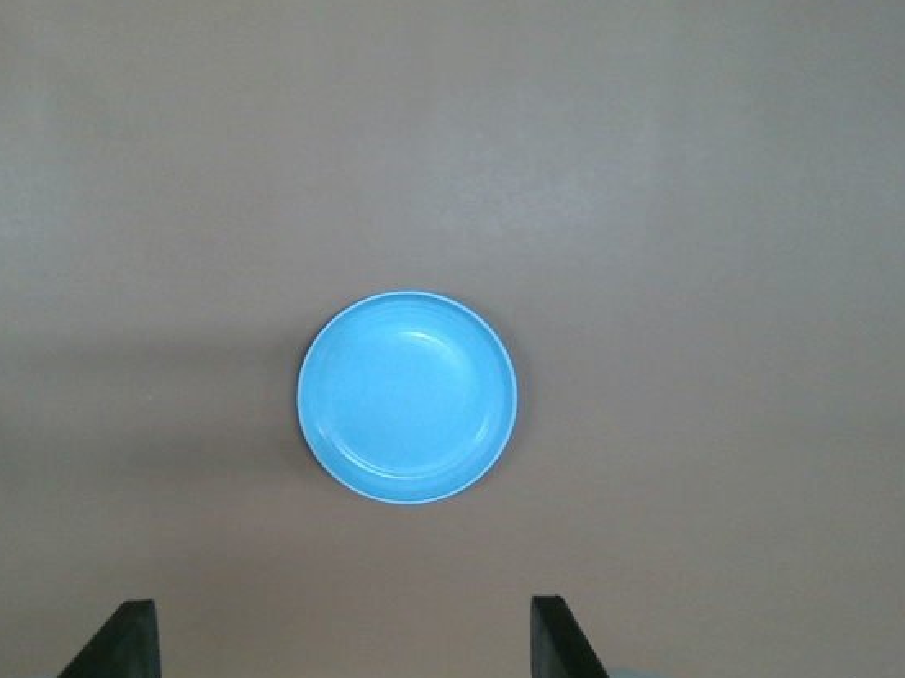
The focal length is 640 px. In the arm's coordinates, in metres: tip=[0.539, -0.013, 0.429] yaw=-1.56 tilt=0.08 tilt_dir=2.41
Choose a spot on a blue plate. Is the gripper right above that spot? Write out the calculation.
Blue plate: at (408, 397)
Going straight down, the gripper lands at: (396, 360)
Gap right in the picture ≈ 0.010 m
Gap up in the picture ≈ -0.034 m
Picture right, in the arm's axes = (cos(yaw), sin(yaw)) = (cos(-1.56), sin(-1.56)) = (0.011, -1.000)
Picture up, in the arm's axes = (-sin(yaw), cos(yaw)) = (1.000, 0.011)
Move = gap right × picture right + gap up × picture up = 0.010 × (0.011, -1.000) + (-0.034) × (1.000, 0.011) = (-0.034, -0.010) m
Goal = tip + move = (0.539, -0.013) + (-0.034, -0.010) = (0.505, -0.023) m
Length of the move = √((-0.034)² + (-0.010)²) = 0.035 m
Lined up (within 0.02 m)? 0.035 ≥ 0.02, so no
